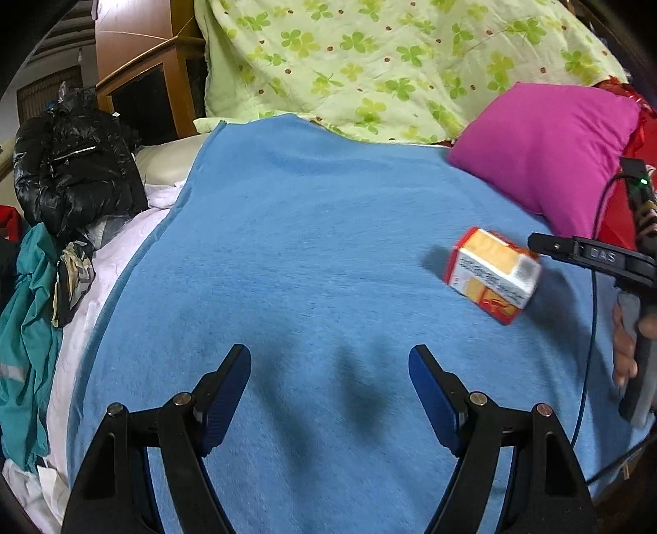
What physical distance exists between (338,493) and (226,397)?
0.354ft

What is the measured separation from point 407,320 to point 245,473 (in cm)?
17.8

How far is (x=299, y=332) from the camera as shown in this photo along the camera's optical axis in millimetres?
208

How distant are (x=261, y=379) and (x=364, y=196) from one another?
0.946ft

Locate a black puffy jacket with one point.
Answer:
(74, 173)

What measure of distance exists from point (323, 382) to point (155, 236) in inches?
13.65

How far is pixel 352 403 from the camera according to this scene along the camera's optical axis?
16.2cm

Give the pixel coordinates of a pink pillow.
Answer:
[546, 144]

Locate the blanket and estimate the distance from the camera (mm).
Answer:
[308,247], 284 mm

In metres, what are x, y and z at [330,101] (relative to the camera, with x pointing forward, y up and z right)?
(0.609, 0.536, 0.009)

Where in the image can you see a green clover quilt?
(390, 62)

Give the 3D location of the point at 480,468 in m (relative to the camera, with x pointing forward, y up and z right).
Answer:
(0.042, -0.048, 0.039)

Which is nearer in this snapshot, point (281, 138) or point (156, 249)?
point (156, 249)

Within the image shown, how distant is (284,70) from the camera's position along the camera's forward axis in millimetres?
551

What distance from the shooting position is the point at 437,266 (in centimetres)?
25.0

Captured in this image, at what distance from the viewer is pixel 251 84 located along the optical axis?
65.3 centimetres

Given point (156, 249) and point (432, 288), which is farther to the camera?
point (156, 249)

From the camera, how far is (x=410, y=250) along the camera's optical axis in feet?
0.885

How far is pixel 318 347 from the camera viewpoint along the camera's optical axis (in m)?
0.197

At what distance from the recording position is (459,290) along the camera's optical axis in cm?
21.8

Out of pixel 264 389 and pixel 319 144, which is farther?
pixel 319 144
